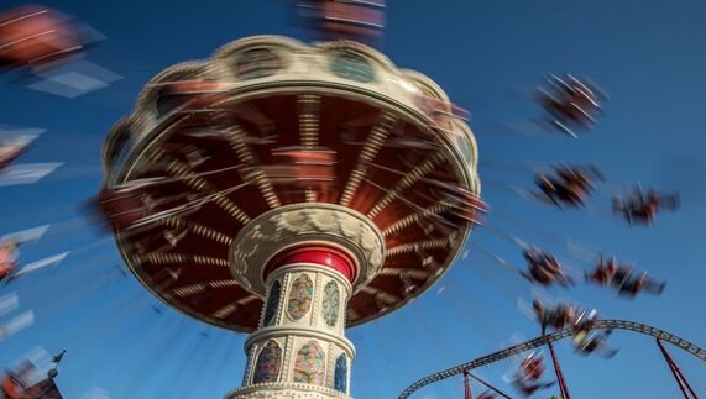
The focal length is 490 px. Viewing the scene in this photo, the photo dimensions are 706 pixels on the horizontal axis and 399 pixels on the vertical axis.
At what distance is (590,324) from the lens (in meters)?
18.7

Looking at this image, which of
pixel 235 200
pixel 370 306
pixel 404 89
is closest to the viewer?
pixel 404 89

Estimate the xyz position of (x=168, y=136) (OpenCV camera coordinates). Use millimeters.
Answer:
(-3285, -1128, 8772)

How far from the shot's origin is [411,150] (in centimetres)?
925

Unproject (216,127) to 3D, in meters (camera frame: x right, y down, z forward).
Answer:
(-2.42, -1.28, 8.71)

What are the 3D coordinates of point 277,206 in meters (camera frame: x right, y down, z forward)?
(-1.60, 0.16, 10.39)

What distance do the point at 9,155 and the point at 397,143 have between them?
6.93 meters

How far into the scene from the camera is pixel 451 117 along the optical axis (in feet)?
30.5

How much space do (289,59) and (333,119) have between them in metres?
1.26

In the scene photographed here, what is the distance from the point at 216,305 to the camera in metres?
13.4

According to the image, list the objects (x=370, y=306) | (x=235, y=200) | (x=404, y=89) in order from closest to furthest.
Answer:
1. (x=404, y=89)
2. (x=235, y=200)
3. (x=370, y=306)

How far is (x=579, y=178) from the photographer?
1041 cm

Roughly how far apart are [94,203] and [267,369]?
4583 mm

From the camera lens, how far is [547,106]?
9.59m

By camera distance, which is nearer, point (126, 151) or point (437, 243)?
point (126, 151)

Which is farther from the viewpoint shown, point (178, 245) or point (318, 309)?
point (178, 245)

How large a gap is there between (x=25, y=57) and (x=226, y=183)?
3930 mm

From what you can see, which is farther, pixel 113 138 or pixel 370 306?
pixel 370 306

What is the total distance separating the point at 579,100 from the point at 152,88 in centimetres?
810

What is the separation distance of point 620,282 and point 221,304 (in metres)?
10.3

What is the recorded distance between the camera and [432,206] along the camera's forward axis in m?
10.6

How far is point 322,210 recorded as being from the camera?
10139 millimetres

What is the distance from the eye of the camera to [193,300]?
13119mm
